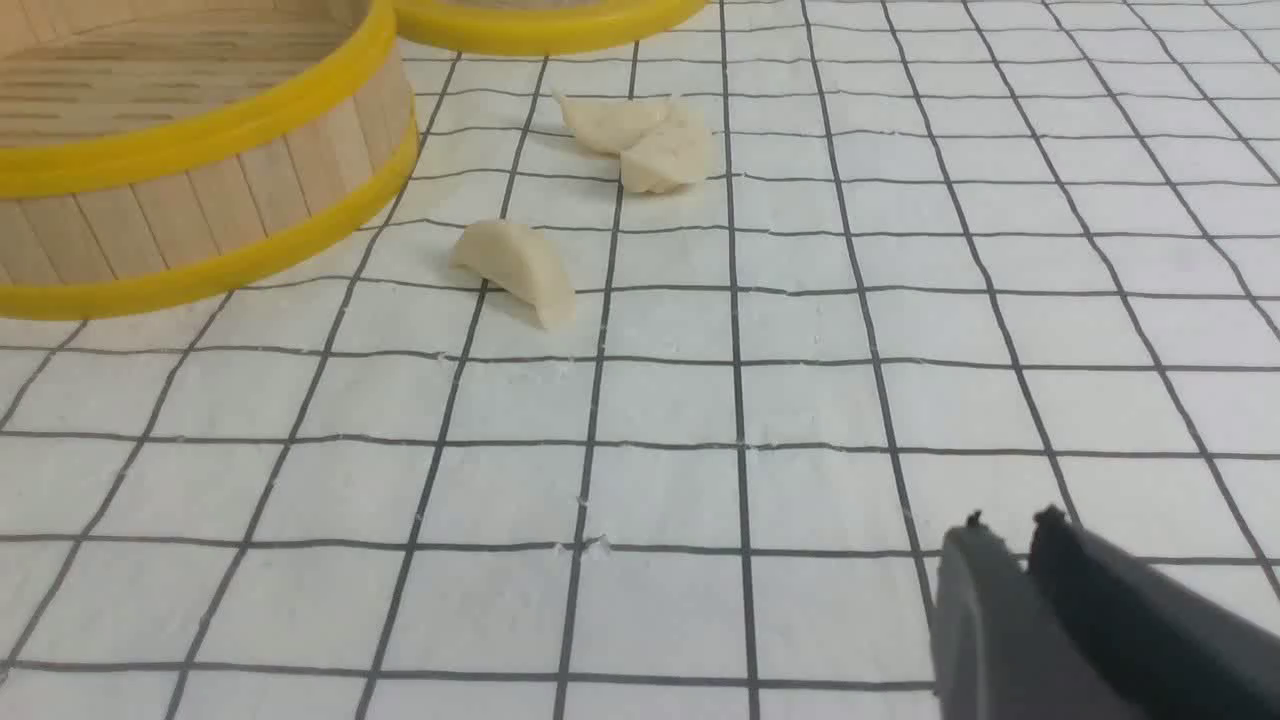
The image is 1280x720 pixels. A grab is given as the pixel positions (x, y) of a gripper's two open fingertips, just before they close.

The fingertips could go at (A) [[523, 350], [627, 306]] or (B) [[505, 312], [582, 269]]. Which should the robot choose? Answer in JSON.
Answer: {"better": "B", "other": "misses"}

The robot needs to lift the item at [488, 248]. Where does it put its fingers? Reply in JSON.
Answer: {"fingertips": [[471, 301], [560, 247]]}

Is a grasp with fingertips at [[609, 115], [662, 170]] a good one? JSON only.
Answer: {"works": false, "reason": "finger_hits_object"}

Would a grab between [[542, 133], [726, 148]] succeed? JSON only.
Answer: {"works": true}

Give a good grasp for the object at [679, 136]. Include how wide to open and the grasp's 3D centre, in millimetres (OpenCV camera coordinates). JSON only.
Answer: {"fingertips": [[591, 187], [734, 148]], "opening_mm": 72, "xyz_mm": [3, -94, 407]}

